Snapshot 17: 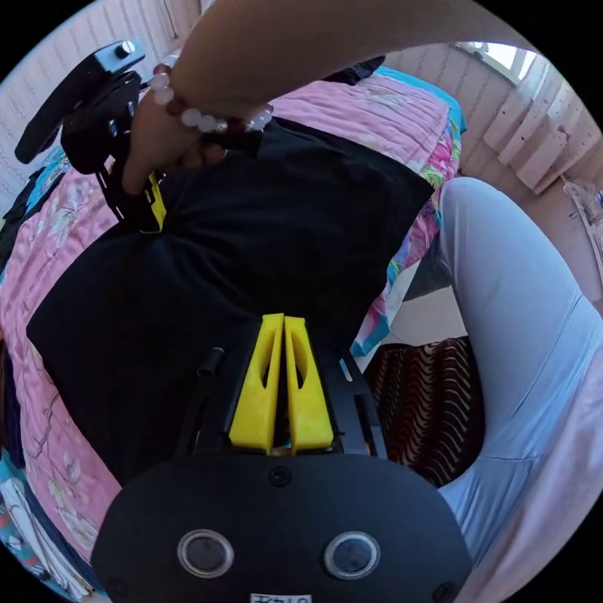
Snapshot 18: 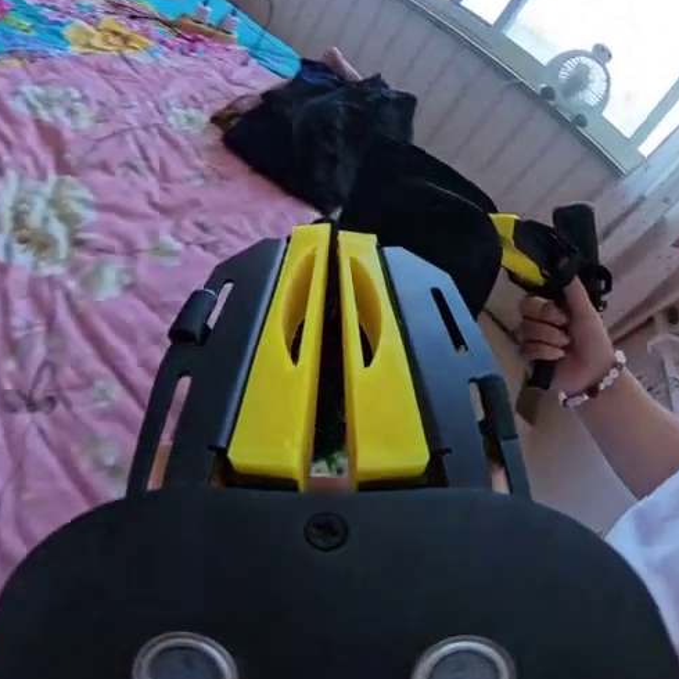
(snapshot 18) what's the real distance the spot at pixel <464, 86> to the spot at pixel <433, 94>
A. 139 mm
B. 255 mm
A.
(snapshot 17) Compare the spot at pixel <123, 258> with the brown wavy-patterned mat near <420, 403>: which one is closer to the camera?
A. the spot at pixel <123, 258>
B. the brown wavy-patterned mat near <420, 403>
A.
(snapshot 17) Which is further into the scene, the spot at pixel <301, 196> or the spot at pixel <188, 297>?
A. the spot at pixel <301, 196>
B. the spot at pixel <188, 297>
A.
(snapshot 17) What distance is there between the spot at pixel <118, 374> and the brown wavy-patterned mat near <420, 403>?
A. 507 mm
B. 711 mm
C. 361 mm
C.
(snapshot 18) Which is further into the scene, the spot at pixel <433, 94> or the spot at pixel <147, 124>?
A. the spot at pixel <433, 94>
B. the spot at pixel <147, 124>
A.
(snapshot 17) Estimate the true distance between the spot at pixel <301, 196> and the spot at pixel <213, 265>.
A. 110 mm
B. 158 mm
A.
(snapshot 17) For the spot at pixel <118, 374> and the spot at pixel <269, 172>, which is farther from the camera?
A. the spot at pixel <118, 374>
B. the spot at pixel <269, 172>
B.
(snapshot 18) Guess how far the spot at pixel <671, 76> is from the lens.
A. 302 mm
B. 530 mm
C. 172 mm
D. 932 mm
D.
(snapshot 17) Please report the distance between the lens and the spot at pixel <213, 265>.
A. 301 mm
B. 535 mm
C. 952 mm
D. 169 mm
D.
